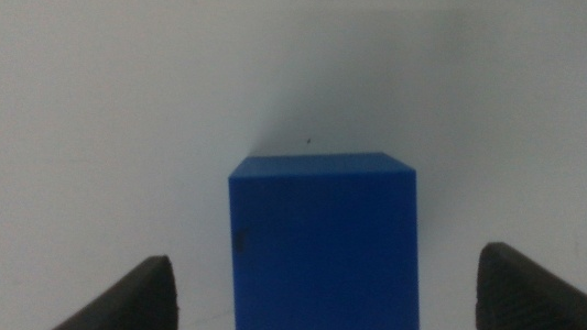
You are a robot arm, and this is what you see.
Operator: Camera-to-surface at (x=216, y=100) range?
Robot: 177 mm
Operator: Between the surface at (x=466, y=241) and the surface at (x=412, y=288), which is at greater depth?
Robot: the surface at (x=466, y=241)
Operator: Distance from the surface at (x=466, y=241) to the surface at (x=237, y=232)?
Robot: 93 mm
